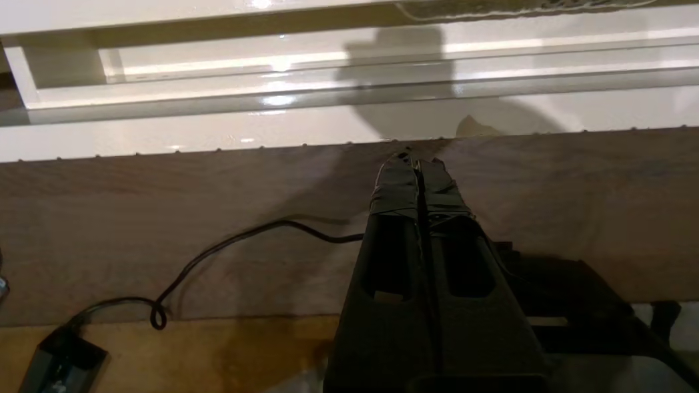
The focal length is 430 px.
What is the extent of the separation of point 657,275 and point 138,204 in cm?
84.3

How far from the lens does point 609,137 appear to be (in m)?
0.593

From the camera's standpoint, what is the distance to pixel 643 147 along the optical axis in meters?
0.592

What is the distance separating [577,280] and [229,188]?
21.41 inches

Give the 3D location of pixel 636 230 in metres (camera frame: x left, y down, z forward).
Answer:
(-0.439, 0.052, 0.645)

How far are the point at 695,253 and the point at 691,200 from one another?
0.095m

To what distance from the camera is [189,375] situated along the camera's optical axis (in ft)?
2.781

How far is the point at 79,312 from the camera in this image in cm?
81.9

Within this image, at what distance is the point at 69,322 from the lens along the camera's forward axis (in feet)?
2.674

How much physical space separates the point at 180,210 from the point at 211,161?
4.17 inches

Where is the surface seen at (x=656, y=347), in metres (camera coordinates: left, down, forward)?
(-0.328, 0.162, 0.451)

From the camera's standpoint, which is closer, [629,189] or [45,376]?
[629,189]

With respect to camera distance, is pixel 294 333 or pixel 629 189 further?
pixel 294 333

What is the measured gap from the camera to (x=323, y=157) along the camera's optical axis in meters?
0.652

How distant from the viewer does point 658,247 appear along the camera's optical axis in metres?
0.653

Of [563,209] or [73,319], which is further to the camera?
[73,319]

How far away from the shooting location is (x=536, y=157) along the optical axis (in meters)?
0.614

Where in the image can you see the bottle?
[537,3]
